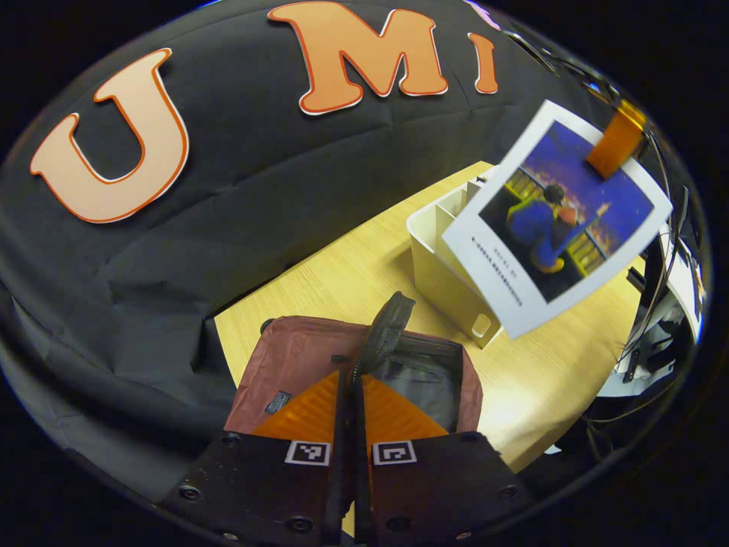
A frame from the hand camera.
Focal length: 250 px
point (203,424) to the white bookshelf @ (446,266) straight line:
65.7cm
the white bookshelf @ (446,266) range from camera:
37.4cm
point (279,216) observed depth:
46.0cm
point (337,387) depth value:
11.7cm
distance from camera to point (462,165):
73.8cm
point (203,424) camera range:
37.2cm
